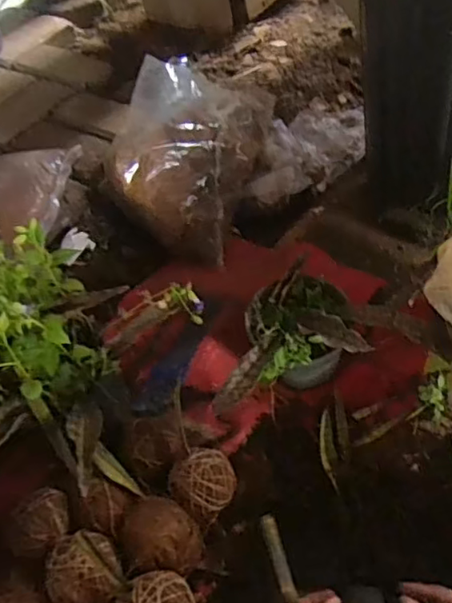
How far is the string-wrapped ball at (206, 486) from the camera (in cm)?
64.8
